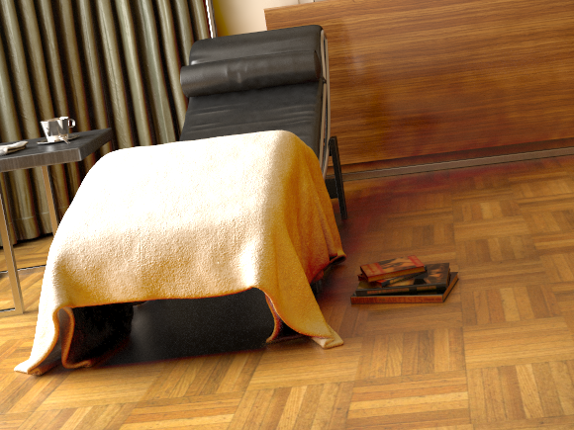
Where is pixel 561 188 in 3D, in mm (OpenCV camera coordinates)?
(1130, -105, 3529)

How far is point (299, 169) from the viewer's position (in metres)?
2.63

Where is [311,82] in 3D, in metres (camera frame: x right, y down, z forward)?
(0.10, -0.54, 3.57)

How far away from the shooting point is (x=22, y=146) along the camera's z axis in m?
3.09

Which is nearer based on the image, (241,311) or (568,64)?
(241,311)

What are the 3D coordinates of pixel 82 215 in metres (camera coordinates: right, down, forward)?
(-0.55, 0.00, 2.44)

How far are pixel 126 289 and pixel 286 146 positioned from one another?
0.61m

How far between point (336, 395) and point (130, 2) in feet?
9.42

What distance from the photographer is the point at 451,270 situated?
274 centimetres

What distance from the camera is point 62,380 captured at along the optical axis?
241 cm

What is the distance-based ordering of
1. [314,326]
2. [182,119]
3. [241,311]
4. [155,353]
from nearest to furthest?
[314,326] < [155,353] < [241,311] < [182,119]

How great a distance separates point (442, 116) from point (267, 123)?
1123mm

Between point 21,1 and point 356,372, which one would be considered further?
point 21,1

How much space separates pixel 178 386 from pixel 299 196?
663mm

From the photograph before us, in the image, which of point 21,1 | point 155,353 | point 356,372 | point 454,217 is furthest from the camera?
point 21,1

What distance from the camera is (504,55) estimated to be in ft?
13.3

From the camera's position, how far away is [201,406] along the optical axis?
6.88 ft

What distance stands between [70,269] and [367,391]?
853 millimetres

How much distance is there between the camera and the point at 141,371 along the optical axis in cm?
237

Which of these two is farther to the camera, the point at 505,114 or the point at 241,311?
the point at 505,114

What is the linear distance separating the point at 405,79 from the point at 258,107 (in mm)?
967

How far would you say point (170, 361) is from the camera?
2405 mm

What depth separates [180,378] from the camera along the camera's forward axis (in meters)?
2.28
